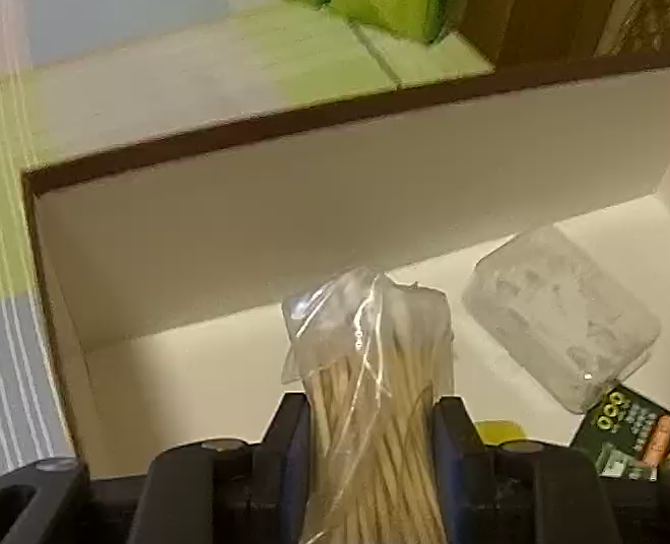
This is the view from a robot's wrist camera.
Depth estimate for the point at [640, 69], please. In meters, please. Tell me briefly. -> 0.326 m, roughly.
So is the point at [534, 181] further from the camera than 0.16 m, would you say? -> yes
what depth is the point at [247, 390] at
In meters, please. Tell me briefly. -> 0.326 m or so.
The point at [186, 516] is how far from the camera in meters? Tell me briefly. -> Around 0.084 m.
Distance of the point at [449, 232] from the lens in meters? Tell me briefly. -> 0.366 m or so.
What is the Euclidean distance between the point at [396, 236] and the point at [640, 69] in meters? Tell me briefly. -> 0.141 m
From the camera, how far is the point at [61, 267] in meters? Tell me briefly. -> That's 0.279 m.
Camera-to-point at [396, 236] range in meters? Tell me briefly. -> I'd say 0.351 m.
